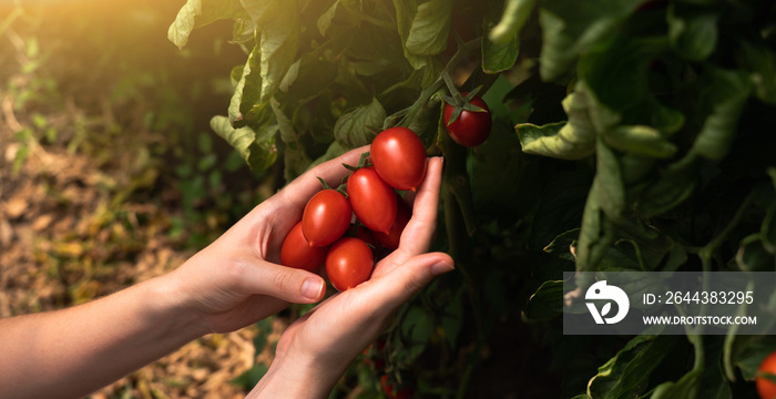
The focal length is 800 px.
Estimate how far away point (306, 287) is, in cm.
59.3
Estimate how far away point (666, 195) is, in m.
0.42
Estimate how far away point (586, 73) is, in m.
0.39
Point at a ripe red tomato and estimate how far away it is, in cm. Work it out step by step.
Pixel: (371, 200)
Edge pixels: (358, 170), (387, 232)
Span in pixels = sqrt((387 - 358)^2 + (232 - 170)^2) = 68 px
Real span ≈ 4.9 cm
Depth = focal length * real span / span in pixels = 800 * 4.9 / 68 = 57.6 cm
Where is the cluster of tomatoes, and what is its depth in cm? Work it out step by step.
Pixel: (367, 207)
Edge pixels: (310, 270), (419, 139)
Span in pixels = sqrt((419 - 310)^2 + (270 - 139)^2) = 170 px
Real span ≈ 12.5 cm
Depth = focal length * real span / span in pixels = 800 * 12.5 / 170 = 58.8 cm
